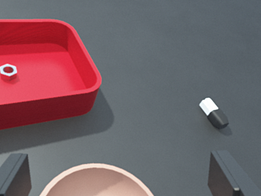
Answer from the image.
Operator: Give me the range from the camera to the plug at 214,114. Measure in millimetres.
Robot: 296 mm.
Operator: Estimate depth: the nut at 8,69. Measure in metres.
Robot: 0.258 m.
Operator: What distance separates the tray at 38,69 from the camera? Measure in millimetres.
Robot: 273 mm.
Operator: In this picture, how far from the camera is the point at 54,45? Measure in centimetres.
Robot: 30.4 cm.
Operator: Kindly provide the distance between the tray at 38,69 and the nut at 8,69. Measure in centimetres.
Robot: 2.6 cm.
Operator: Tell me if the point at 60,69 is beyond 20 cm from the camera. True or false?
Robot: True.
